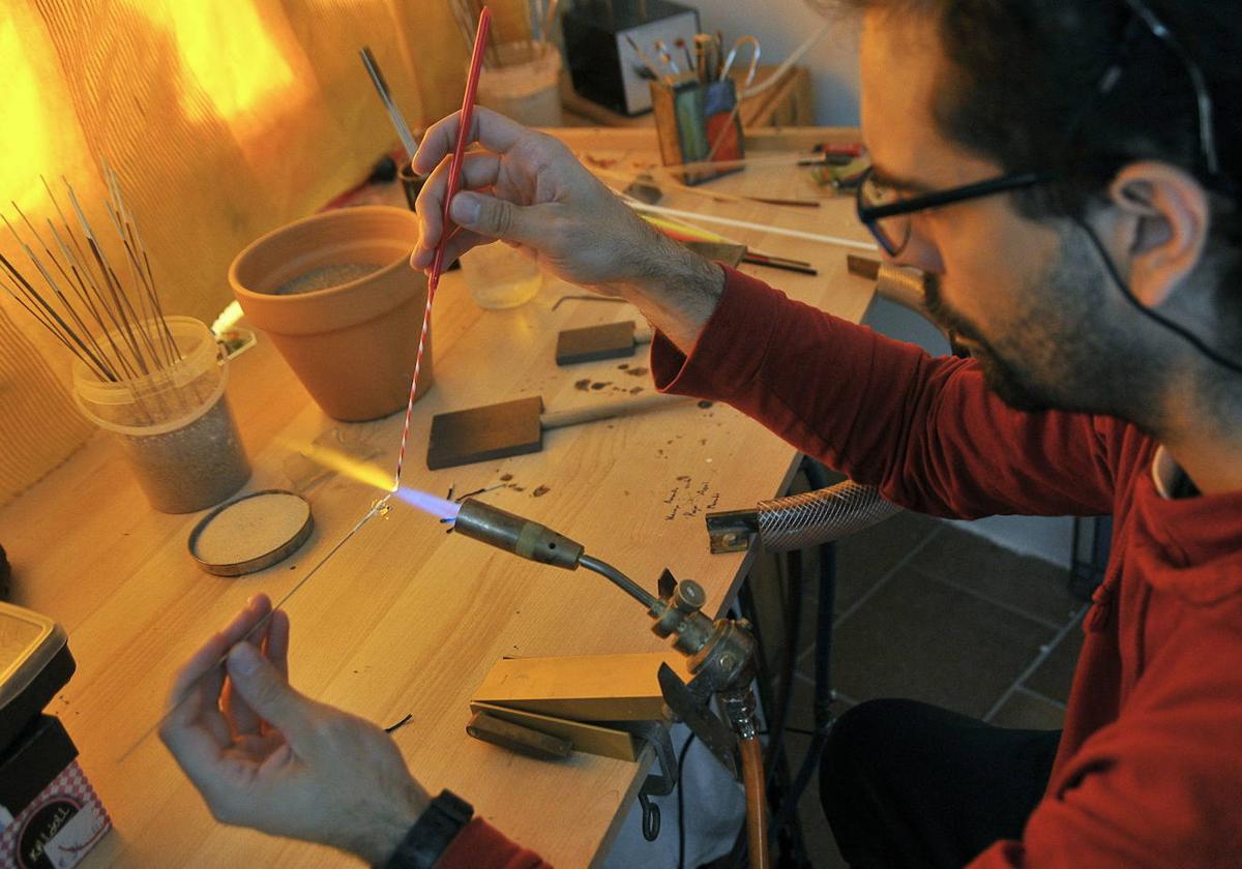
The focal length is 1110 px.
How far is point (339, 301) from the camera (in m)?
1.367
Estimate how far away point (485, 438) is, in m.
1.316
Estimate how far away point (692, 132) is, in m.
1.794
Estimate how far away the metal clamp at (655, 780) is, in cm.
98.2
